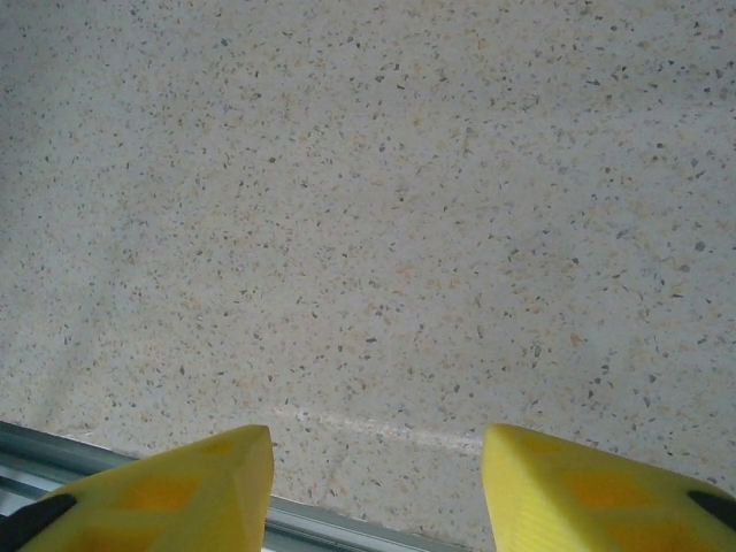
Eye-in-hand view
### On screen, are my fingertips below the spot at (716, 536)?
No

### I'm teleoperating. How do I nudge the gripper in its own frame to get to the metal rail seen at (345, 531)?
Left: 0.6 in, down: 6.3 in, forward: 3.6 in

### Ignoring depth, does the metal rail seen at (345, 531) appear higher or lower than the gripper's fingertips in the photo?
Lower

